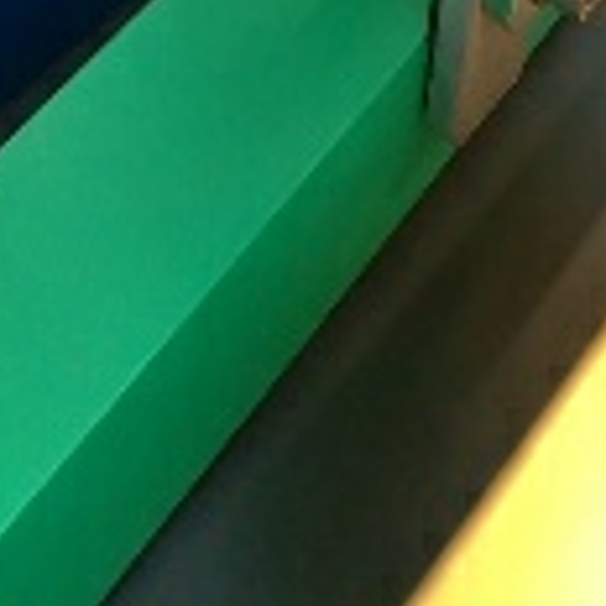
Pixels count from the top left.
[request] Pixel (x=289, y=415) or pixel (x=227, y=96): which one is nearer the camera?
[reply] Between pixel (x=289, y=415) and pixel (x=227, y=96), the lens is nearest to pixel (x=227, y=96).
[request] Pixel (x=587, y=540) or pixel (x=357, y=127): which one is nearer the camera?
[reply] Between pixel (x=587, y=540) and pixel (x=357, y=127), the lens is nearest to pixel (x=587, y=540).
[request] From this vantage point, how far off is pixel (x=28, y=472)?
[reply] In this image, the depth of pixel (x=28, y=472) is roughly 102 millimeters.
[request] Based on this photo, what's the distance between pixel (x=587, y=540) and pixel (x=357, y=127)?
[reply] From pixel (x=587, y=540) to pixel (x=357, y=127) it is 54 millimeters.
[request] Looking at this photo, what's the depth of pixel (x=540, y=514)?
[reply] Pixel (x=540, y=514) has a depth from the camera of 87 millimeters.
